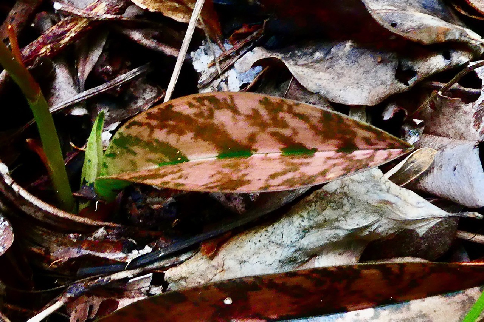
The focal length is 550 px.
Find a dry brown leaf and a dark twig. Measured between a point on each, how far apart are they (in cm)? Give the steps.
Dry brown leaf: at (316, 231), depth ≈ 16.8 cm
Dark twig: at (96, 91), depth ≈ 19.8 cm
Gap in the image plane ≈ 8.8 cm
Depth gap = 19.8 - 16.8 = 3.0 cm
Distance = √(gap in the image plane² + depth gap²) = √(8.8² + 3.0²) = 9.3 cm
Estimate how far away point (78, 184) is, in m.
0.200
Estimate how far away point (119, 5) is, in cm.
20.4
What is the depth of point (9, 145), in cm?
19.8
